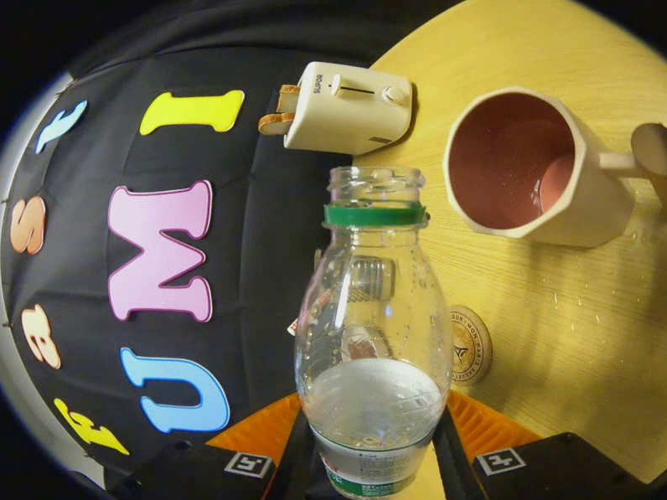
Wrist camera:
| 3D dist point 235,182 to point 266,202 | 4.0 in |
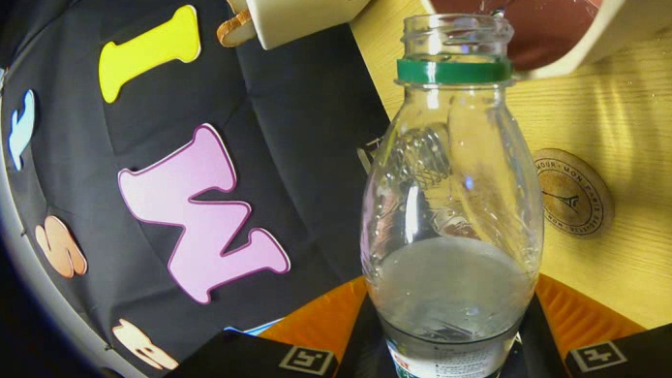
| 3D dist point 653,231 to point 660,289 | 3.6 in |
